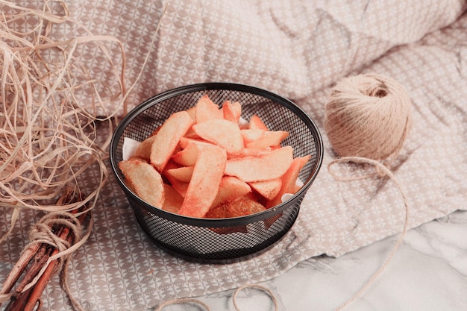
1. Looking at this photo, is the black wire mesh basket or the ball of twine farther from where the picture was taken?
the ball of twine
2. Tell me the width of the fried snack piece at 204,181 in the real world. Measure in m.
about 0.024 meters
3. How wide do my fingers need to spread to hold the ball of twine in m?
about 0.090 meters
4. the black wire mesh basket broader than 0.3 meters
no
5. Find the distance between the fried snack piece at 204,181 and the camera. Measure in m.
about 0.611 meters
